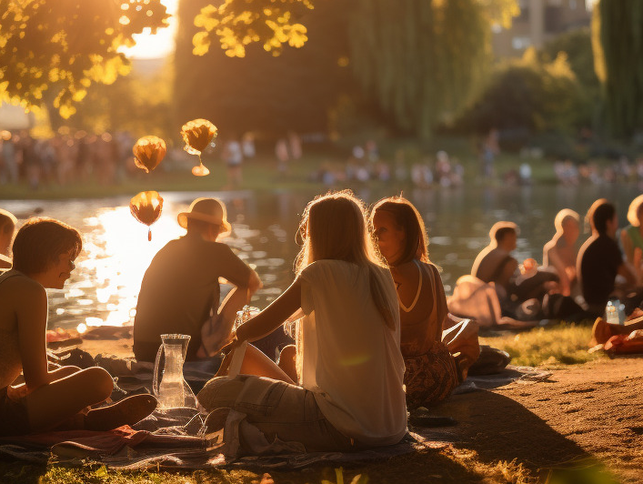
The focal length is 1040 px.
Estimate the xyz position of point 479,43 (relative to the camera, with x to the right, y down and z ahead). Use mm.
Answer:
(6453, -8105, 42029)

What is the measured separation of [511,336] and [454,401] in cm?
378

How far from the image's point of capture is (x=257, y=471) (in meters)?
4.87

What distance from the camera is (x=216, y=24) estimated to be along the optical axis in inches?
341

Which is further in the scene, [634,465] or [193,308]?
[193,308]

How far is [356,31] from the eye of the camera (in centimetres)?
4265

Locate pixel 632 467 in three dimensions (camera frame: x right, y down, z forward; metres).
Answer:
(1.35, 0.98, 4.51)

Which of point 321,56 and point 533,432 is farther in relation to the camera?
point 321,56

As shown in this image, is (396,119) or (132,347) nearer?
(132,347)

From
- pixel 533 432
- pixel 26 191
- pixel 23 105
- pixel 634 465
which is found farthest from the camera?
pixel 26 191

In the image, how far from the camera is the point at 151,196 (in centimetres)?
852

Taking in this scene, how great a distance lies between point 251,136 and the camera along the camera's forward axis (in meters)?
54.2

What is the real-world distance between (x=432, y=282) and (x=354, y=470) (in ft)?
5.74

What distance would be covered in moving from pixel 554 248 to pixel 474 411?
6211mm

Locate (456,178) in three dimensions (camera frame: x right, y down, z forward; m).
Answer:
(5.55, -2.61, 42.63)

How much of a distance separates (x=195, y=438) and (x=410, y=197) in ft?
108

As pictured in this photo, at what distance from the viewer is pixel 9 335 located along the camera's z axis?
17.0 feet

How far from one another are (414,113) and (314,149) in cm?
991

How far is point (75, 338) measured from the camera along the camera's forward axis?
9542mm

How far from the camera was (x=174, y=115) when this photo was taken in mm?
52996

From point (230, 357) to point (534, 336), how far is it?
4.85 m

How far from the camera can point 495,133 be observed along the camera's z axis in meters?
54.9

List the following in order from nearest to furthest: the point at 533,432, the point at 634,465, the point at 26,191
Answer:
the point at 634,465
the point at 533,432
the point at 26,191
